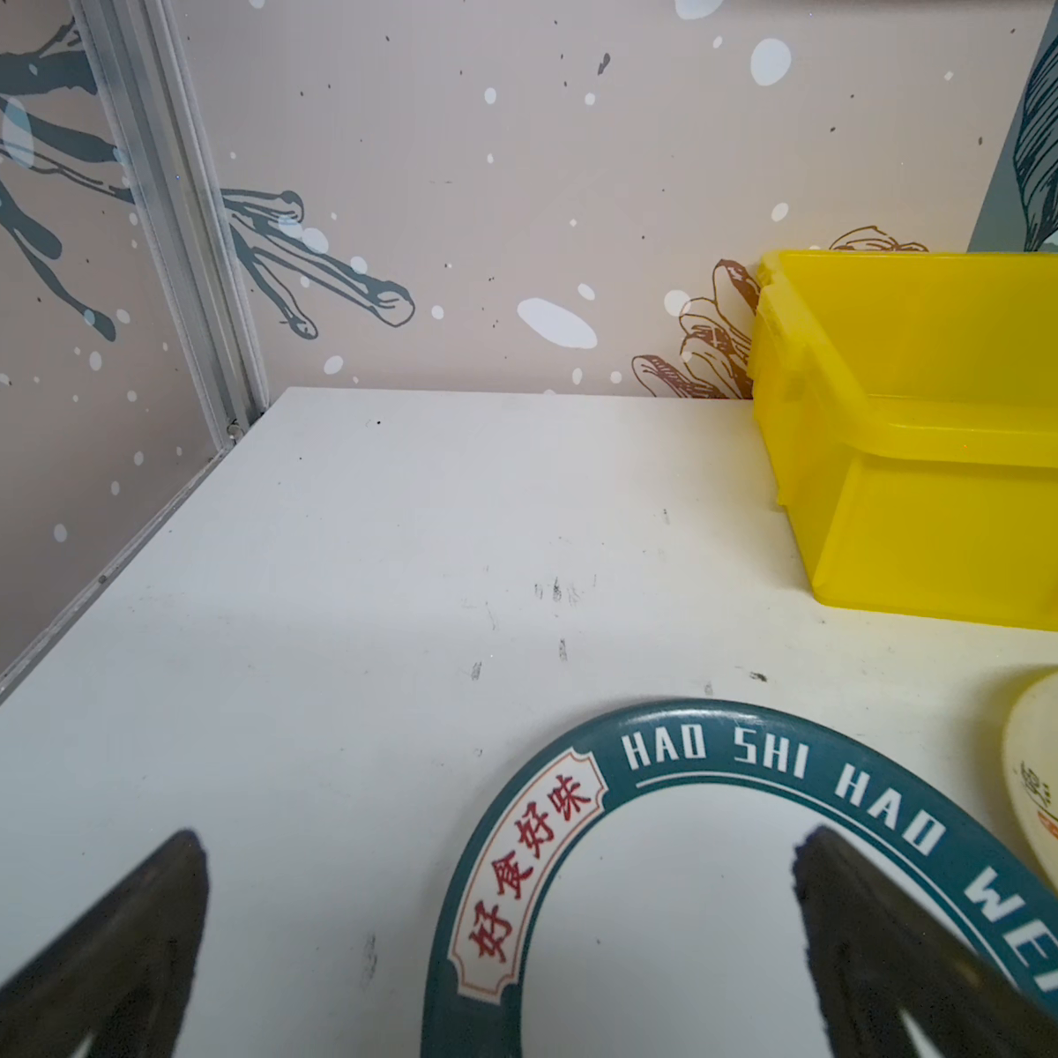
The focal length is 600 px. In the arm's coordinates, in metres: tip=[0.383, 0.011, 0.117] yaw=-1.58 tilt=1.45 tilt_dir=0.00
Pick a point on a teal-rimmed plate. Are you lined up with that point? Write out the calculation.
Teal-rimmed plate: at (754, 750)
Going straight down, the gripper lands: below the image
Gap right in the image: about 0.091 m
Gap up in the image: about 0.083 m
Image right, in the arm's axes = (cos(yaw), sin(yaw)) = (cos(-1.58), sin(-1.58)) = (-0.009, -1.000)
Image up, in the arm's axes = (-sin(yaw), cos(yaw)) = (1.000, -0.009)
Move = gap right * image right + gap up * image up = 0.091 * (-0.009, -1.000) + 0.083 * (1.000, -0.009) = (0.082, -0.092) m
Goal = tip + move = (0.383, 0.011) + (0.082, -0.092) = (0.465, -0.081) m
Distance to move = sqrt(0.082^2 + (-0.092)^2) = 0.123 m
Lined up (within 0.02 m)? 0.123 >= 0.02, so no
